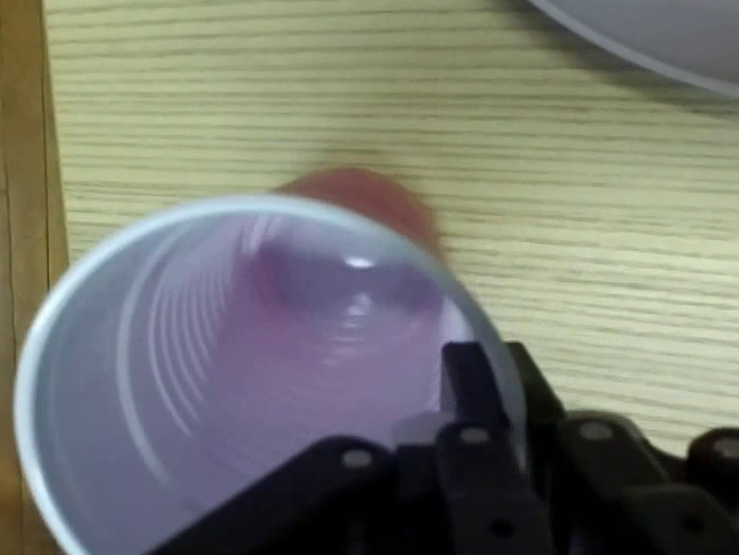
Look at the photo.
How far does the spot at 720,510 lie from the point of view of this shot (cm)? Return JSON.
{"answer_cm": 10.1}
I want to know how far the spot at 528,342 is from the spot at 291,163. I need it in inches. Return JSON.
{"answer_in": 3.6}
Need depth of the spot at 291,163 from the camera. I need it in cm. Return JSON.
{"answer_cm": 25.7}
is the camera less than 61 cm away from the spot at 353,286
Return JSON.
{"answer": true}
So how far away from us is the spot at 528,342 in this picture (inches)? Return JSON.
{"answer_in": 10.1}
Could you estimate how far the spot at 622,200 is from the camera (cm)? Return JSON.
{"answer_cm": 24.0}
